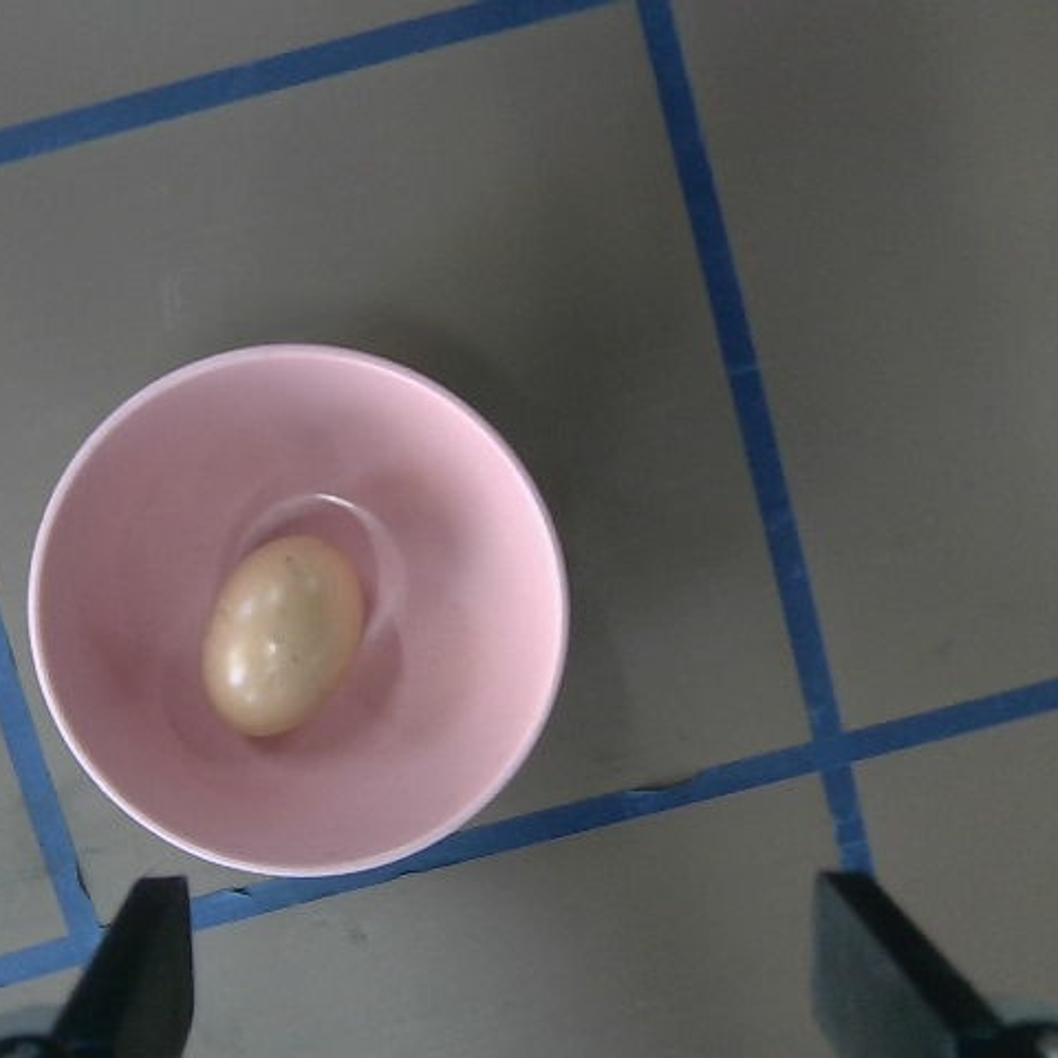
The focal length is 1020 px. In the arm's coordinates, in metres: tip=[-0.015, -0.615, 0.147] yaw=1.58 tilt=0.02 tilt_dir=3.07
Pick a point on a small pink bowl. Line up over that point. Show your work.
Small pink bowl: at (455, 728)
Where the gripper would land: (460, 699)
Error right in the image ≈ -0.002 m
Error up in the image ≈ -0.008 m
Image right, in the arm's axes = (cos(yaw), sin(yaw)) = (cos(1.58), sin(1.58)) = (-0.009, 1.000)
Image up, in the arm's axes = (-sin(yaw), cos(yaw)) = (-1.000, -0.009)
Move = error right × image right + error up × image up = -0.002 × (-0.009, 1.000) + (-0.008) × (-1.000, -0.009) = (0.008, -0.002) m
Target = tip + move = (-0.015, -0.615) + (0.008, -0.002) = (-0.007, -0.617) m
Distance to move = √(0.008² + (-0.002)²) = 0.008 m
Lined up to begin with (within 0.02 m)? 0.008 < 0.02, so yes
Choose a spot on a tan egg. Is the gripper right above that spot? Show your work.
Tan egg: at (283, 638)
Where the gripper would land: (460, 699)
Error right in the image ≈ -0.049 m
Error up in the image ≈ 0.018 m
Image right, in the arm's axes = (cos(yaw), sin(yaw)) = (cos(1.58), sin(1.58)) = (-0.009, 1.000)
Image up, in the arm's axes = (-sin(yaw), cos(yaw)) = (-1.000, -0.009)
Move = error right × image right + error up × image up = -0.049 × (-0.009, 1.000) + 0.018 × (-1.000, -0.009) = (-0.018, -0.049) m
Target = tip + move = (-0.015, -0.615) + (-0.018, -0.049) = (-0.033, -0.664) m
Distance to move = √((-0.018)² + (-0.049)²) = 0.052 m
Lined up (within 0.02 m)? 0.052 ≥ 0.02, so no
